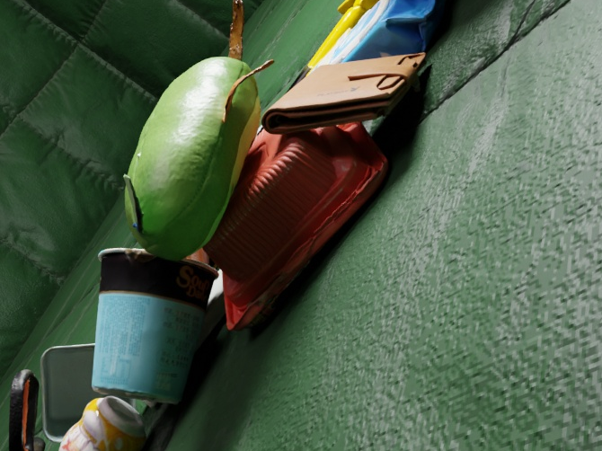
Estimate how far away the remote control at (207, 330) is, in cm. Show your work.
Opposite edges: (222, 278), (149, 409)
Real size across the line of sight ≈ 14.3 cm
Size in pixels = sqrt((222 - 149)^2 + (409 - 278)^2) = 150 px
Focal length ≈ 820 px
Distance = focal length * real size / size in pixels = 820 * 14.3 / 150 = 78.2 cm
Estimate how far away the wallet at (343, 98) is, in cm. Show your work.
Opposite edges: (262, 126), (425, 54)
Real size across the line of sight ≈ 14.5 cm
Size in pixels = sqrt((425 - 262)^2 + (126 - 54)^2) = 178 px
Distance = focal length * real size / size in pixels = 820 * 14.5 / 178 = 66.8 cm
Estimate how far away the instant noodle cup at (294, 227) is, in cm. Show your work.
Opposite edges: (383, 153), (225, 326)
Real size across the line of sight ≈ 19.6 cm
Size in pixels = sqrt((383 - 225)^2 + (326 - 153)^2) = 234 px
Distance = focal length * real size / size in pixels = 820 * 19.6 / 234 = 68.7 cm
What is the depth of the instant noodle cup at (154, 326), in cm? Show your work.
Opposite edges: (146, 251), (146, 401)
Real size across the line of sight ≈ 13.2 cm
Size in pixels = 401 - 251 = 150 px
Distance = focal length * real size / size in pixels = 820 * 13.2 / 150 = 72.2 cm
